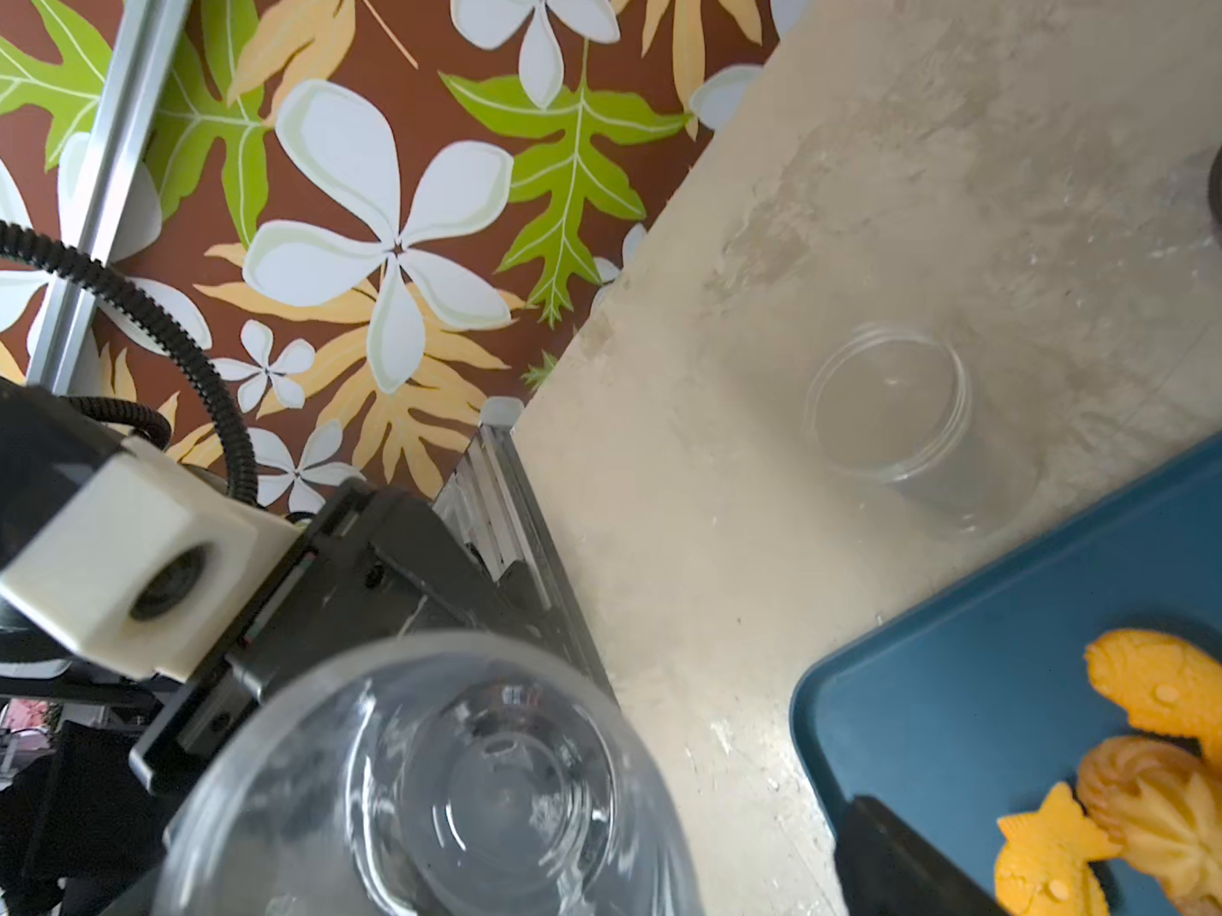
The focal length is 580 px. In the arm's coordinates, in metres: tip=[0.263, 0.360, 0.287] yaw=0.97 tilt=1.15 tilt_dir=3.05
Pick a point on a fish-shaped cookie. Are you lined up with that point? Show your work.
Fish-shaped cookie: at (1046, 888)
Spot straight below the gripper: (998, 822)
Gap right in the picture ~ 0.011 m
Gap up in the picture ~ -0.023 m
Picture right, in the arm's axes = (cos(yaw), sin(yaw)) = (cos(0.97), sin(0.97)) = (0.565, 0.825)
Picture up, in the arm's axes = (-sin(yaw), cos(yaw)) = (-0.825, 0.565)
Move = gap right * picture right + gap up * picture up = 0.011 * (0.565, 0.825) + (-0.023) * (-0.825, 0.565) = (0.025, -0.004) m
Goal = tip + move = (0.263, 0.360) + (0.025, -0.004) = (0.288, 0.356) m
Distance to move = sqrt(0.025**2 + (-0.004)**2) = 0.025 m
Lined up (within 0.02 m)? 0.025 >= 0.02, so no
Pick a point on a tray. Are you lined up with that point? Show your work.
Tray: at (950, 713)
Spot straight below the gripper: (998, 822)
Gap right in the picture ~ -0.010 m
Gap up in the picture ~ 0.044 m
Picture right, in the arm's axes = (cos(yaw), sin(yaw)) = (cos(0.97), sin(0.97)) = (0.565, 0.825)
Picture up, in the arm's axes = (-sin(yaw), cos(yaw)) = (-0.825, 0.565)
Move = gap right * picture right + gap up * picture up = -0.010 * (0.565, 0.825) + 0.044 * (-0.825, 0.565) = (-0.042, 0.017) m
Goal = tip + move = (0.263, 0.360) + (-0.042, 0.017) = (0.221, 0.377) m
Distance to move = sqrt((-0.042)**2 + 0.017**2) = 0.045 m
Lined up (within 0.02 m)? 0.045 >= 0.02, so no
